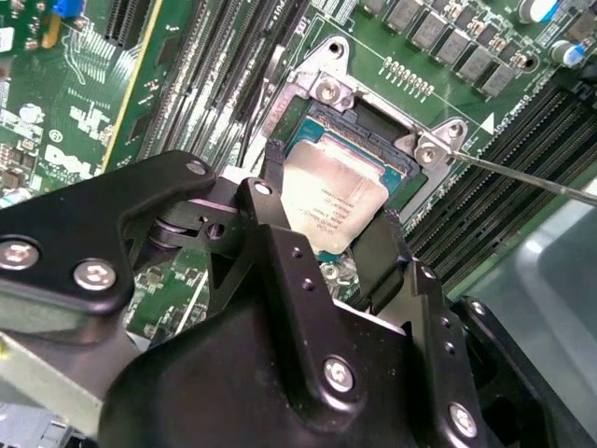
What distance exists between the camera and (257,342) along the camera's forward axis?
6.8cm

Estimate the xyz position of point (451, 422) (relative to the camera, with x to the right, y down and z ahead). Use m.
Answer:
(0.028, 0.036, 0.065)

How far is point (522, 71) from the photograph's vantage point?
13.2 centimetres

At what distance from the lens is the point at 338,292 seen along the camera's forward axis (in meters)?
0.191

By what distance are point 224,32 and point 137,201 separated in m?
0.078

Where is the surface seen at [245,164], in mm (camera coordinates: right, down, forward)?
(-21, -24, 155)

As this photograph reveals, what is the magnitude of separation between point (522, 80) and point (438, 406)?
0.122m

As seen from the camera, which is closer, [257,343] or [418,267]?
[257,343]

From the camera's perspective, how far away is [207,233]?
10.5cm

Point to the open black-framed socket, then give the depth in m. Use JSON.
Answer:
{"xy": [367, 114], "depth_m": 0.142}

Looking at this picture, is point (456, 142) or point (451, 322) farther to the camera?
point (456, 142)

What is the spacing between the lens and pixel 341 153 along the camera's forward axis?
140 millimetres

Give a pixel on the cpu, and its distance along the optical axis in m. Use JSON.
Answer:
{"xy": [331, 201], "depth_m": 0.146}

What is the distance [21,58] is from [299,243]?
0.133m

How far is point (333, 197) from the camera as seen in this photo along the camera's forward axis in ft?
0.476

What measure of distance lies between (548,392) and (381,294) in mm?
53

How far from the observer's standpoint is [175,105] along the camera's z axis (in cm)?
14.3

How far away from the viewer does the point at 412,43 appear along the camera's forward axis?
126mm

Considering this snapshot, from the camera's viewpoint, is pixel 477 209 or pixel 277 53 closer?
pixel 277 53
